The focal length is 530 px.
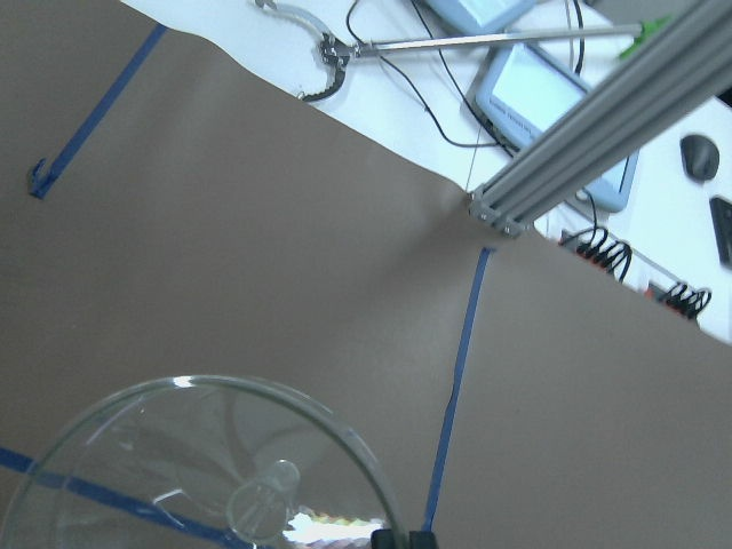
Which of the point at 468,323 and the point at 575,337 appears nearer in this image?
the point at 468,323

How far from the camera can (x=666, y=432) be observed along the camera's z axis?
605mm

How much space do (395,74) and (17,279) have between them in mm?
582

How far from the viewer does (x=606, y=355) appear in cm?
60.9

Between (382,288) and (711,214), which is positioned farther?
(711,214)

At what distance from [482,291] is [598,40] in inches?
29.72

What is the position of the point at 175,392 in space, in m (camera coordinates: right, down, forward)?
(-0.088, 0.053, 0.245)

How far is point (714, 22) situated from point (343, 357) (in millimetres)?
371

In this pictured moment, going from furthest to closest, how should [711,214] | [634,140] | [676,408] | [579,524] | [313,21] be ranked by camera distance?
[711,214] > [313,21] > [676,408] > [579,524] > [634,140]

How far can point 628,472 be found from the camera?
1.844 feet

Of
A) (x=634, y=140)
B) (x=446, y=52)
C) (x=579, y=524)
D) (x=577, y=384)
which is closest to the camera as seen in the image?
(x=634, y=140)

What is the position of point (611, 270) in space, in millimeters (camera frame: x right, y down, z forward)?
(355, -10, 771)

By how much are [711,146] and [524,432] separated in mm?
817

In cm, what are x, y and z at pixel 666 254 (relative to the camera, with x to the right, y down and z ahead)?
(50.4, -3.9, 89.4)

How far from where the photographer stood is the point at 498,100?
0.816m

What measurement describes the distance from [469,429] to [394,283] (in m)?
0.156

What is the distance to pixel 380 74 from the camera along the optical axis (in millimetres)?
775

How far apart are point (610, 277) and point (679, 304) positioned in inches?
10.10

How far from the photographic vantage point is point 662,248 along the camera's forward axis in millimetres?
896

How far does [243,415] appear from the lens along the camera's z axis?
0.809ft

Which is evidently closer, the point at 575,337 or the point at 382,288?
the point at 382,288

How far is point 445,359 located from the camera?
1.691 ft

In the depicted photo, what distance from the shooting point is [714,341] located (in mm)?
702
